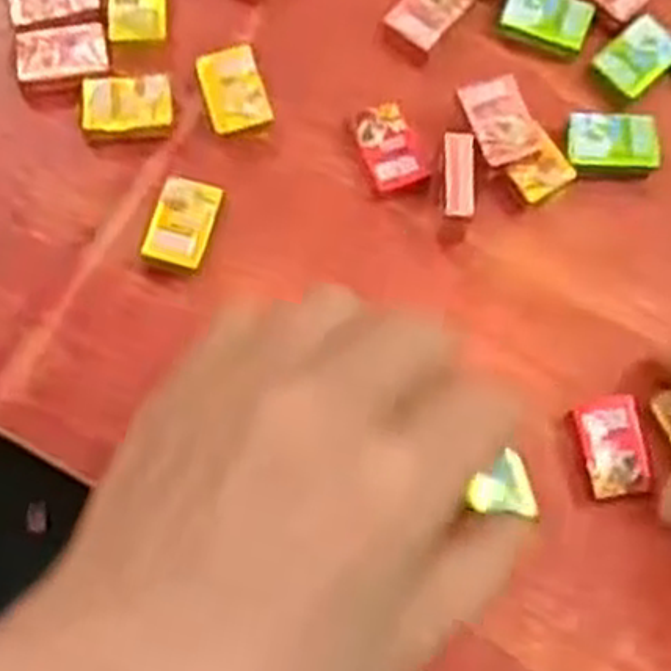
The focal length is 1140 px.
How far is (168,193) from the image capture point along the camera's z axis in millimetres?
315

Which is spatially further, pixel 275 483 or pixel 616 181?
pixel 616 181

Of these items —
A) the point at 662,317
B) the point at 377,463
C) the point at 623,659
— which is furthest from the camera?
the point at 662,317

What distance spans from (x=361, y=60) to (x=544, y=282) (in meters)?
0.084

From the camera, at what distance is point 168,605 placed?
21.3cm

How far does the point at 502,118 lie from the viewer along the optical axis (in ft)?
1.042

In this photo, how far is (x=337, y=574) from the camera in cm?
21.5

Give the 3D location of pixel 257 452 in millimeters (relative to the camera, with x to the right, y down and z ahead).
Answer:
(-15, 23, 219)

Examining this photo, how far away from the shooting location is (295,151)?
0.327m

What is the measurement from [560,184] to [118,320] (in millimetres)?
129

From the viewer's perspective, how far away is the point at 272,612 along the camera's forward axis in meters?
0.212

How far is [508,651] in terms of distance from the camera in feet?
0.955

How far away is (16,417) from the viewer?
0.989 ft

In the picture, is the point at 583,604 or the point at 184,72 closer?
the point at 583,604

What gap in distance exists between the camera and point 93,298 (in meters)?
0.312

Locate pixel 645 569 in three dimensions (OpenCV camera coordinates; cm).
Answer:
(8.0, 6.1, 29.9)

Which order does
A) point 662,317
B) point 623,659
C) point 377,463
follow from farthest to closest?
point 662,317
point 623,659
point 377,463

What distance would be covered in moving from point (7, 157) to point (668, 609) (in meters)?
0.219

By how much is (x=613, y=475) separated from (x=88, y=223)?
0.519ft

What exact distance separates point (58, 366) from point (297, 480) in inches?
4.55

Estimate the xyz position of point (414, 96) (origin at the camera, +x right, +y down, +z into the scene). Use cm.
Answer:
(2.3, -6.9, 33.4)

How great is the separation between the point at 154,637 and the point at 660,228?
193 millimetres

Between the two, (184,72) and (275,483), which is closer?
(275,483)
